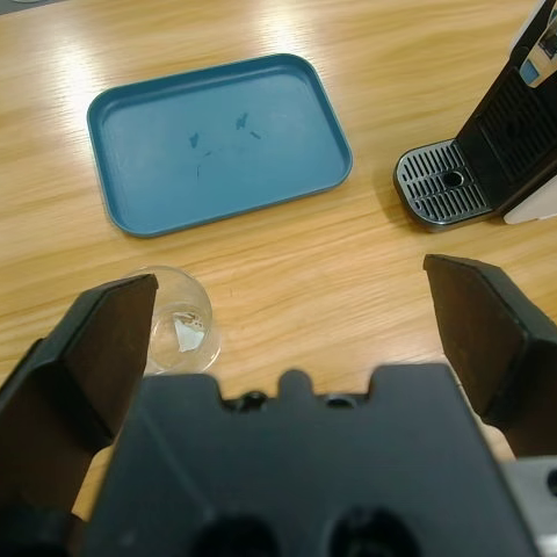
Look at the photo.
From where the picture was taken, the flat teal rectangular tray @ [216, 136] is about 350 mm away.
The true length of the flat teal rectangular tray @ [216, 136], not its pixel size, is 242 mm.
